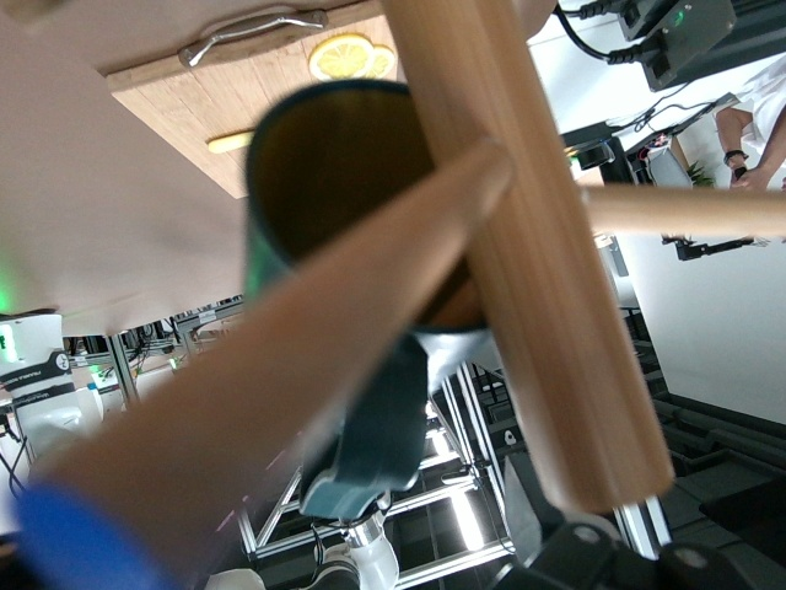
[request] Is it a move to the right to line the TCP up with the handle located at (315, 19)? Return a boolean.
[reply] False
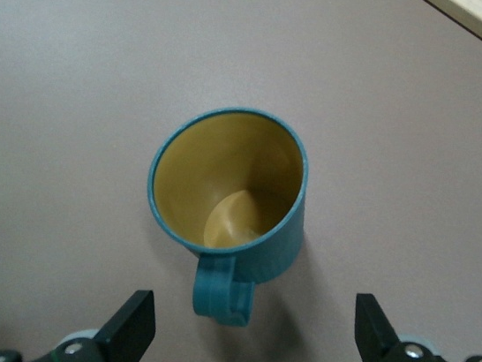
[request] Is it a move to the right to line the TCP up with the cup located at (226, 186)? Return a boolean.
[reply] False
